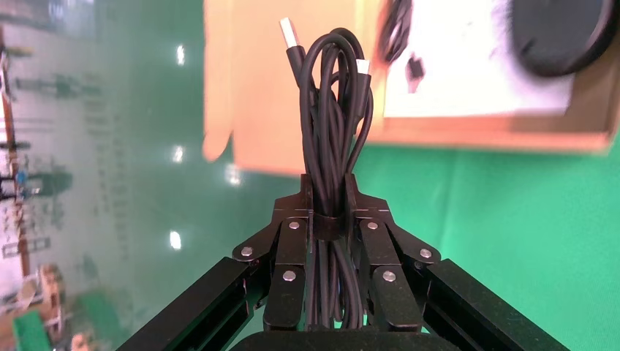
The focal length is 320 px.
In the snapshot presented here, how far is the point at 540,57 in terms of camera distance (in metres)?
0.243

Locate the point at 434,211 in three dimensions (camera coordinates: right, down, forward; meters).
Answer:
(0.129, 0.034, 0.332)

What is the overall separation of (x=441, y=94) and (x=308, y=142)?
0.207 metres

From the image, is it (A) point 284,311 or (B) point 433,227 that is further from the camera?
(B) point 433,227

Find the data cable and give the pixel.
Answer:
[333, 123]

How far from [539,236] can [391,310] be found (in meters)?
0.266

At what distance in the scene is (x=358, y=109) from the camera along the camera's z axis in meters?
0.150

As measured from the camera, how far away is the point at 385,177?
363 mm

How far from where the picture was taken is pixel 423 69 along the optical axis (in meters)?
0.311

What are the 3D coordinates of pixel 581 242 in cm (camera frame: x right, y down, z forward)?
(22.3, 5.2, 25.9)

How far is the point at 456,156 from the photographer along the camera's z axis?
313 mm

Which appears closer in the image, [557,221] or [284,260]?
[284,260]

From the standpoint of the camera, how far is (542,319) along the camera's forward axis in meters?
0.281

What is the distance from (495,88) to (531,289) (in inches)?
7.17

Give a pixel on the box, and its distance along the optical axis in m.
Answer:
(497, 136), 0.275 m

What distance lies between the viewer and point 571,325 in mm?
268

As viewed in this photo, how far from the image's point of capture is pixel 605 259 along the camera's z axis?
0.251m

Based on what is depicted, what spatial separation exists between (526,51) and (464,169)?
111 mm

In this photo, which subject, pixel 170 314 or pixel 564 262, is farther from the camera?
pixel 564 262
